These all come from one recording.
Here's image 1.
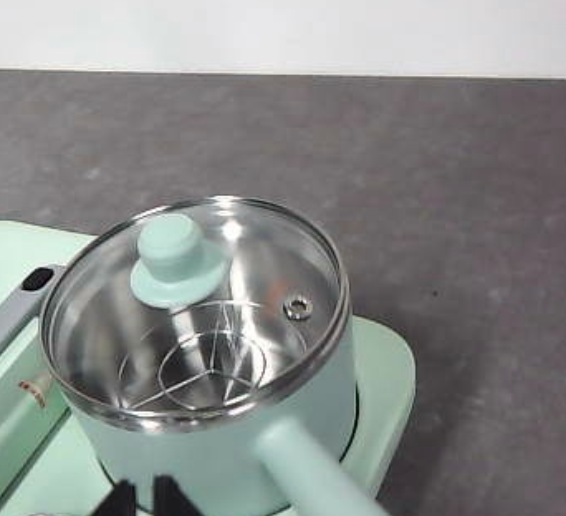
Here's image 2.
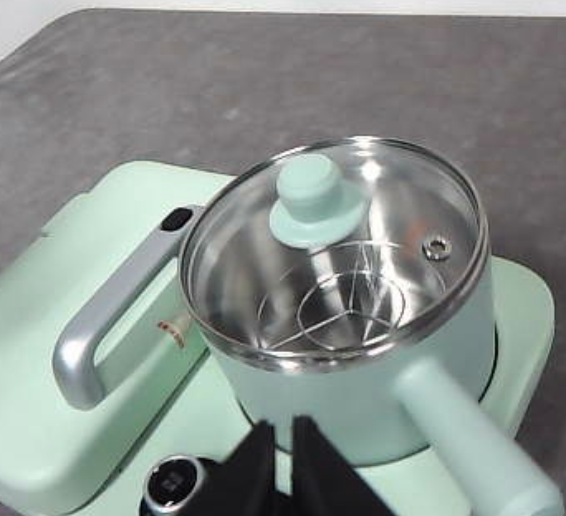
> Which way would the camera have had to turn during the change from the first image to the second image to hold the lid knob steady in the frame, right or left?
right
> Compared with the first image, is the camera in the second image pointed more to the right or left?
left
